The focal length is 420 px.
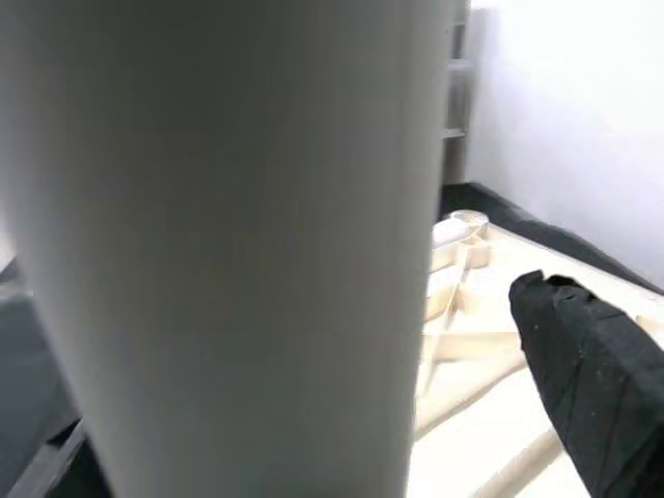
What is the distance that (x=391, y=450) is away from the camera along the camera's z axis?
2.68 inches

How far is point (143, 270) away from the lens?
4.8 centimetres

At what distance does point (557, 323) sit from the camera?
8.2cm

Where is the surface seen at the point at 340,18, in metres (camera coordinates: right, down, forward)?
(0.001, -0.020, 0.037)

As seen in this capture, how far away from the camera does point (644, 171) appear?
0.53m

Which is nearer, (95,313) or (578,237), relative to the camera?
(95,313)

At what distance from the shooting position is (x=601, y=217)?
59.6 centimetres

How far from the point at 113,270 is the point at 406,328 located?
0.04 meters

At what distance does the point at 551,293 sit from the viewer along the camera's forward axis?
89 mm

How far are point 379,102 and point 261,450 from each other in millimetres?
49

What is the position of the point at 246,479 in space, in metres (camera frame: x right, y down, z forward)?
(-0.013, 0.034, 0.060)

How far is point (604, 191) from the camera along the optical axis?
0.58 m

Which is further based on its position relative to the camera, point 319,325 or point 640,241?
point 640,241

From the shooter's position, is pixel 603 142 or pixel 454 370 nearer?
pixel 454 370

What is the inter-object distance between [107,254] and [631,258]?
2.199ft

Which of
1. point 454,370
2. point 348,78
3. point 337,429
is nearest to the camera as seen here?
point 348,78

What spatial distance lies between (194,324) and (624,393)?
65 mm

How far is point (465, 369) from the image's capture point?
1.280 ft

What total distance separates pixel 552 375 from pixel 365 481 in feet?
0.14

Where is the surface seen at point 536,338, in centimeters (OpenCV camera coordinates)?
(4.3, 2.0, 8.7)

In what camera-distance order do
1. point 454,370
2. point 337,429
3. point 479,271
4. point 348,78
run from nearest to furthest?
point 348,78
point 337,429
point 454,370
point 479,271

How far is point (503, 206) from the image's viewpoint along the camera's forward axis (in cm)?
77.8
